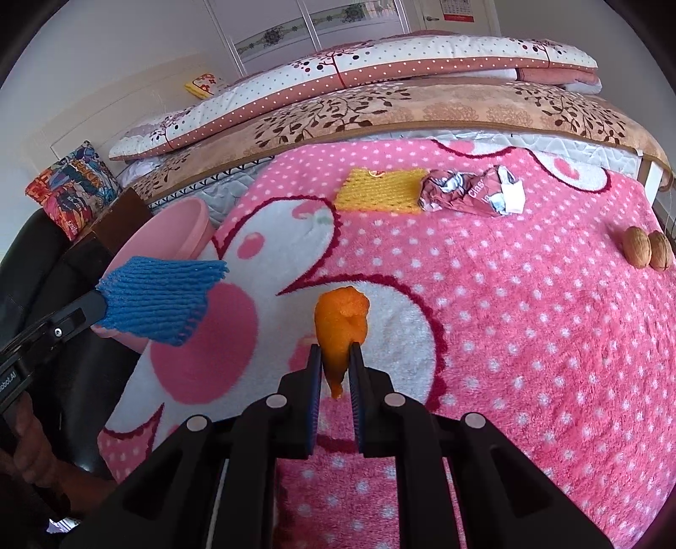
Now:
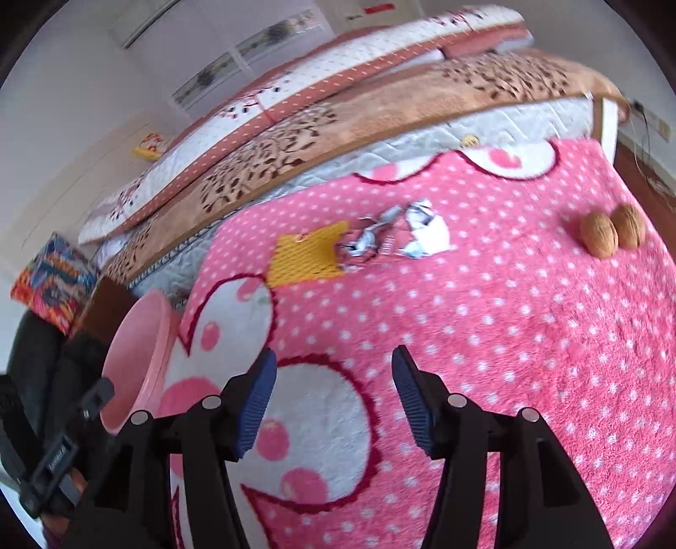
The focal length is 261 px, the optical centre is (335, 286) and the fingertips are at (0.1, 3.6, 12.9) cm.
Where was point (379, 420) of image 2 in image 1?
[447, 348]
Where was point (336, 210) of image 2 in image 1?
[411, 163]
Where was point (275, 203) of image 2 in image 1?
[346, 145]
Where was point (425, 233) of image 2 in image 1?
[510, 190]
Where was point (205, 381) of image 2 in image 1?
[237, 288]
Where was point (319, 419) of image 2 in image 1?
[379, 339]
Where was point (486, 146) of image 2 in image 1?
[552, 153]
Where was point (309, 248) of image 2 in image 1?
[384, 183]
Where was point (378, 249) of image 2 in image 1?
[466, 191]
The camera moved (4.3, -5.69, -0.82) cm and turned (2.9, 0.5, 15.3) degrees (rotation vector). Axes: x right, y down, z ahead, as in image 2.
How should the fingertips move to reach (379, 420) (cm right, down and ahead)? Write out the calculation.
Match in image 1: (447, 348)
Lens distortion: too large to triangulate
Estimated depth ≈ 14.1 cm
Right of the camera ≈ 2.6 cm
Down from the camera ≈ 8.1 cm
Offset = (right, down, depth) − fingertips = (2.6, 8.1, 14.1) − (0.1, 3.6, 12.9) = (2.5, 4.5, 1.2) cm
Would closing now pinch that exact spot? no
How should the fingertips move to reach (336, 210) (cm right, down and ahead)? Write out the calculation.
Match in image 1: (411, 163)
Lens distortion: too large to triangulate
Estimated depth ≈ 26.7 cm
Right of the camera ≈ 0.1 cm
Down from the camera ≈ -8.0 cm
Offset = (right, down, depth) − fingertips = (0.1, -8.0, 26.7) − (0.1, 3.6, 12.9) = (0.0, -11.6, 13.8) cm
Would closing now pinch that exact spot? no
